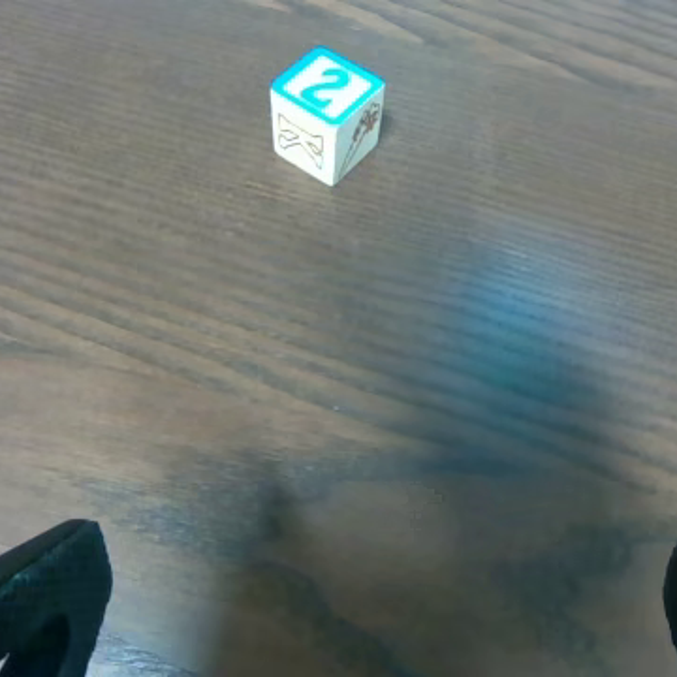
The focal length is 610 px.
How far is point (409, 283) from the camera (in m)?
0.21
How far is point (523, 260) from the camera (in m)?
0.22
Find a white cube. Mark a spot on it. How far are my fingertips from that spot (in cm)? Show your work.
Where the fingertips would meet: pixel (376, 555), depth ~ 9.5 cm
White cube: pixel (326, 94), depth ~ 20.6 cm
Forward = object depth - fingertip depth = 20.6 - 9.5 = 11.1 cm
Right of the fingertips ~ -1.8 cm
Down from the fingertips ~ -11.6 cm
Straight-line distance = sqrt(forward**2 + right**2 + down**2) = sqrt(11.1**2 + (-1.8)**2 + (-11.6)**2) = 16.2 cm
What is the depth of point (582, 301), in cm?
21.7
